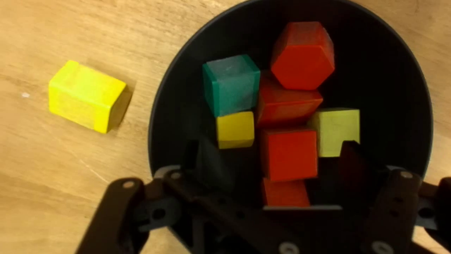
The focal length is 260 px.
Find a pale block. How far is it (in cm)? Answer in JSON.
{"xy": [338, 128], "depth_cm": 18.4}
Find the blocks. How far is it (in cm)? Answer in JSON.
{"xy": [287, 109], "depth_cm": 17.8}
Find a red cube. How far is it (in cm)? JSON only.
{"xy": [290, 155], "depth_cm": 18.1}
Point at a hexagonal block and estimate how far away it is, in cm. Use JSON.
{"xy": [302, 62], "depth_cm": 16.2}
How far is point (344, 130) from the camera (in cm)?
18.5
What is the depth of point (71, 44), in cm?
19.8
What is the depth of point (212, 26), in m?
0.146
